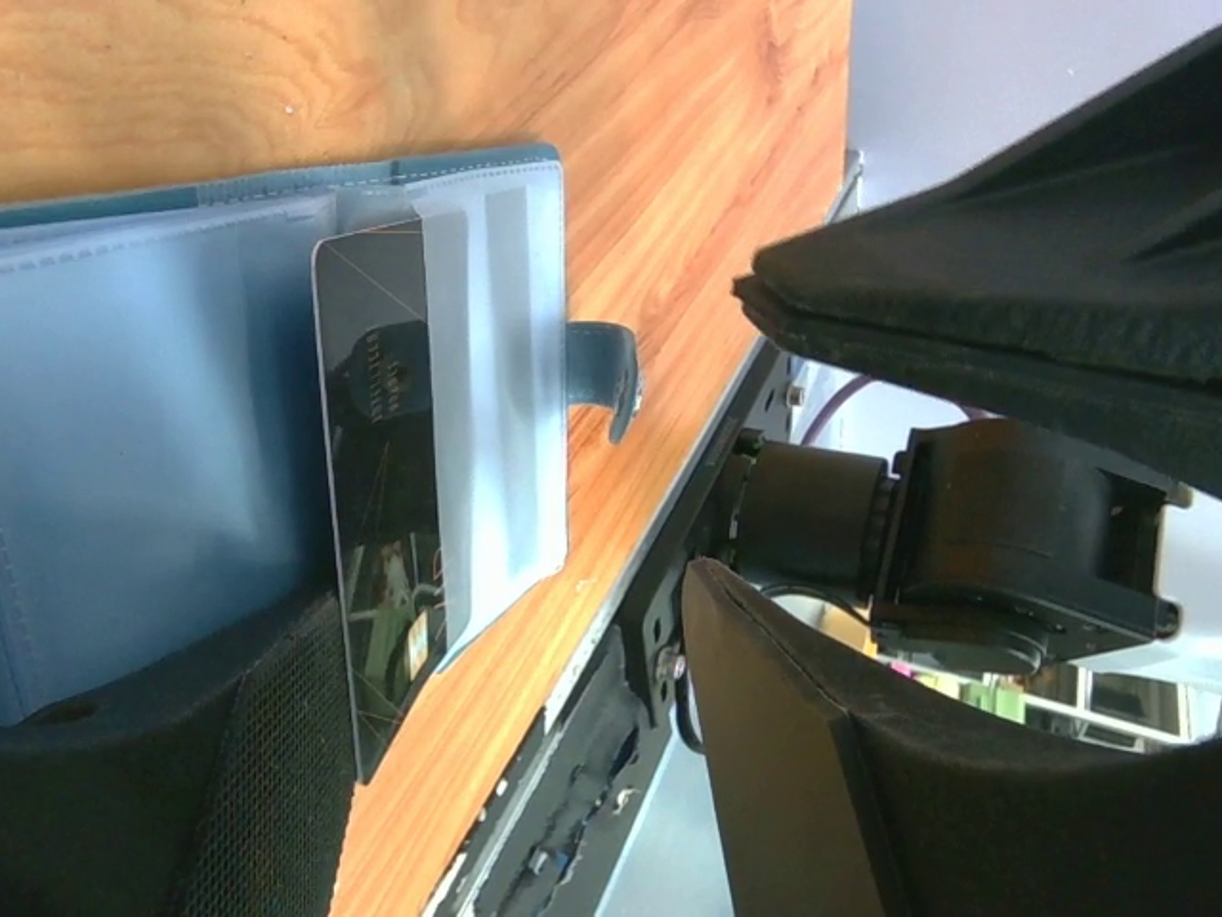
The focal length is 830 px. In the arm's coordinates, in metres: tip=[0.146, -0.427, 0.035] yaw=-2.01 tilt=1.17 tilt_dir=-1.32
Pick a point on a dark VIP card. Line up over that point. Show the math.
Dark VIP card: at (365, 262)
Going straight down, the gripper lands at: (456, 553)
Offset right in the image: about -0.030 m
Offset up in the image: about 0.054 m
Image right, in the arm's axes = (cos(yaw), sin(yaw)) = (cos(-2.01), sin(-2.01)) = (-0.425, -0.905)
Image up, in the arm's axes = (-sin(yaw), cos(yaw)) = (0.905, -0.425)
Move = offset right * image right + offset up * image up = -0.030 * (-0.425, -0.905) + 0.054 * (0.905, -0.425) = (0.062, 0.004) m
Target = tip + move = (0.146, -0.427) + (0.062, 0.004) = (0.208, -0.423) m
Length of the move = sqrt(0.062^2 + 0.004^2) = 0.062 m
Lined up before moving (within 0.02 m)? 0.062 >= 0.02, so no
